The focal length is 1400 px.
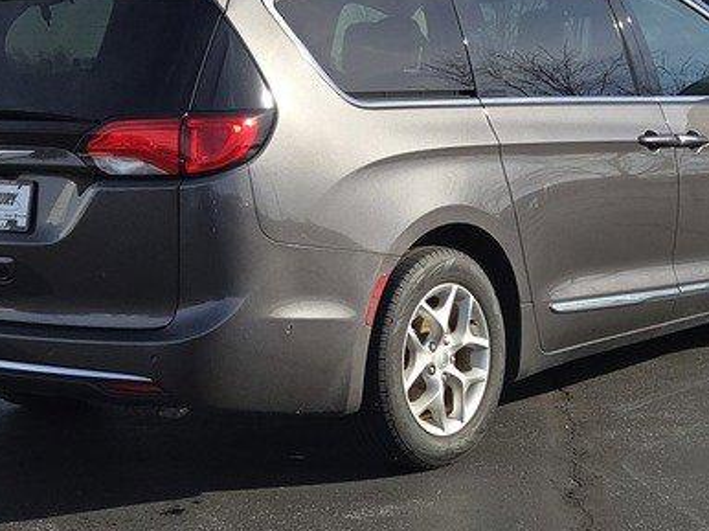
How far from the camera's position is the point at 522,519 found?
4109mm

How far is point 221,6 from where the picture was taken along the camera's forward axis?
13.6 ft

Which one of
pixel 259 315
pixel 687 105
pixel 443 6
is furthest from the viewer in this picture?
pixel 687 105

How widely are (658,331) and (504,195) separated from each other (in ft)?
4.17

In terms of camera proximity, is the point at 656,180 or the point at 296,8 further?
the point at 656,180

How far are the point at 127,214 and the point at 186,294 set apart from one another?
0.95 ft

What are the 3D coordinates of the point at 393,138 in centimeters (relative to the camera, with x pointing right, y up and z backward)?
(12, 40, -438)

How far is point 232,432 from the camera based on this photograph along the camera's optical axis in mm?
5145

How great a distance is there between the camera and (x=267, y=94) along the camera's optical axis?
4.10 metres

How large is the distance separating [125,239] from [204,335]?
36 centimetres

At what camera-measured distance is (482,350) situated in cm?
475

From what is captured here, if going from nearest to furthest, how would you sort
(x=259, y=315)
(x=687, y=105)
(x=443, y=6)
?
(x=259, y=315) < (x=443, y=6) < (x=687, y=105)

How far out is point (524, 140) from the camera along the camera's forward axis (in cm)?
490

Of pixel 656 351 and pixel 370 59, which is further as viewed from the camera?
pixel 656 351

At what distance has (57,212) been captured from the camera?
4.12 meters

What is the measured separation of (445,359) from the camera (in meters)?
4.61

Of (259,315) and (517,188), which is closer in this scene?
(259,315)

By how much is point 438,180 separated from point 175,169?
93 centimetres

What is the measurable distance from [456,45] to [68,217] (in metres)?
1.51

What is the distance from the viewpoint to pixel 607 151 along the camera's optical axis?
5.23 m

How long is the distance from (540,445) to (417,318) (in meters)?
0.71

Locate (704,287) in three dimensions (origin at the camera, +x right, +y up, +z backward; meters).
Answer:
(1.45, -0.09, -5.80)

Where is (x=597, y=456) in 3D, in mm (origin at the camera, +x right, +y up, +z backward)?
(819, -642, -4738)
